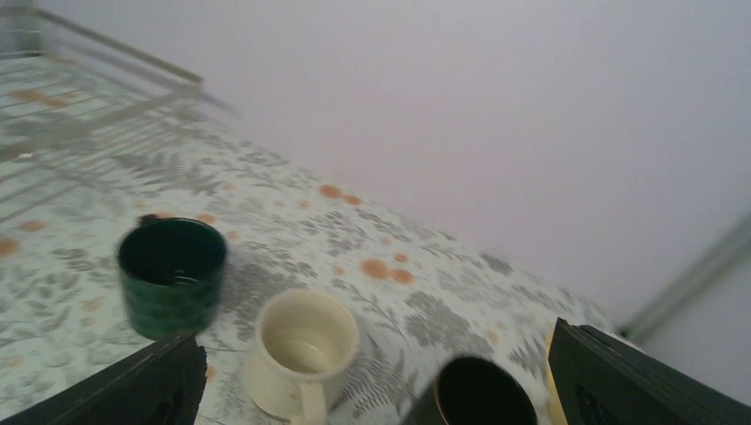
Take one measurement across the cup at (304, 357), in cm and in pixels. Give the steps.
Real size ≈ 7.7 cm
Edges: (254, 339), (346, 372)
Apparent size = √((346 − 254)² + (372 − 339)²) = 98 px
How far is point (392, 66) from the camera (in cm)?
54.4
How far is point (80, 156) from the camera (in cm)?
51.8
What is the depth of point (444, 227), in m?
0.648
